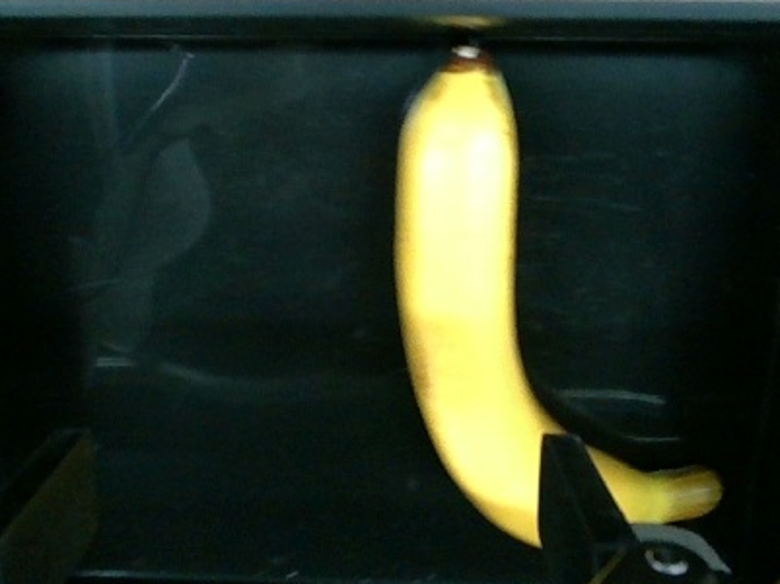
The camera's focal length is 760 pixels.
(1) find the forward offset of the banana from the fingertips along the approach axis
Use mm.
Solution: 74 mm
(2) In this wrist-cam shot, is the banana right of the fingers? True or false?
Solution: True
